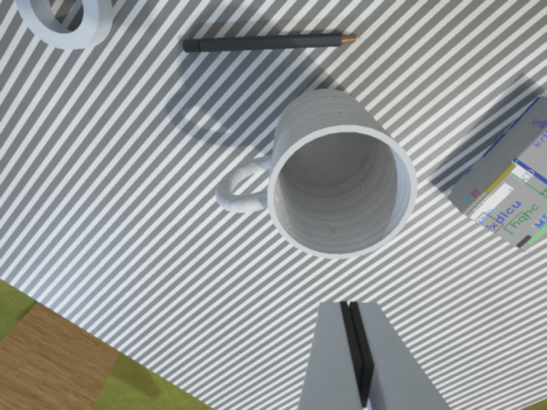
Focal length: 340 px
**Is the roll of tape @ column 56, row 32 positioned to the left or right of the gripper in this frame? Answer in a sentence.**
It's left for the roll of tape.

**The gripper needs to line up with the box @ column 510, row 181; what side-to-side move does that take? No need to be exact. Tell me briefly.**
14 cm to the right or so.

**Is the gripper pointing at the mug tightly enough, meaning within 5 cm?**
yes

**Is the pencil left or right of the gripper, and by how much? No need to be exact. Tell me briefly.**
Estimate: 3 cm to the left.

**Estimate how far from the lens the mug is. No need to be exact. Tell me briefly.**
Around 26 cm.

**Distance from the end of the fingers to point column 544, row 1, please. No need to be exact. Answer in a sentence.**
It's 24 cm.

